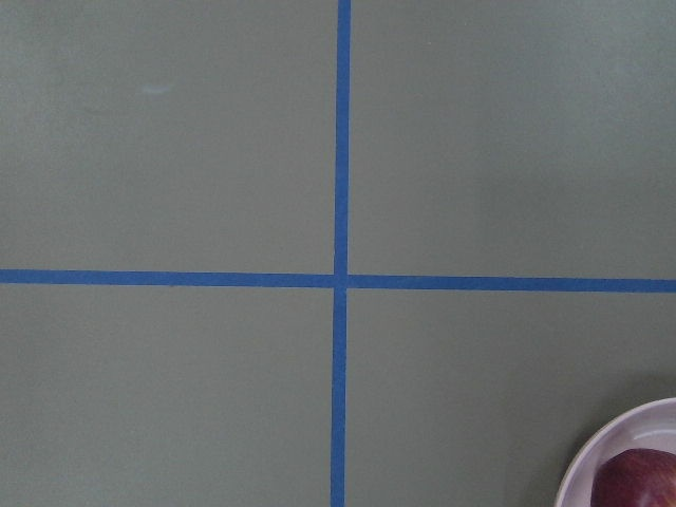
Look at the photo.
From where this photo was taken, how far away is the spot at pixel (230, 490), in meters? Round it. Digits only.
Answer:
0.35
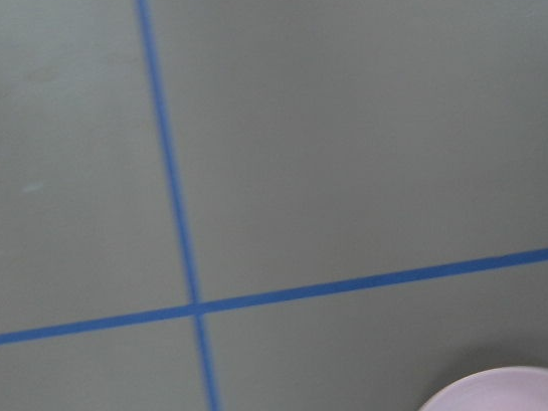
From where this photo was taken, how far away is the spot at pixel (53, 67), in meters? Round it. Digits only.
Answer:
0.47
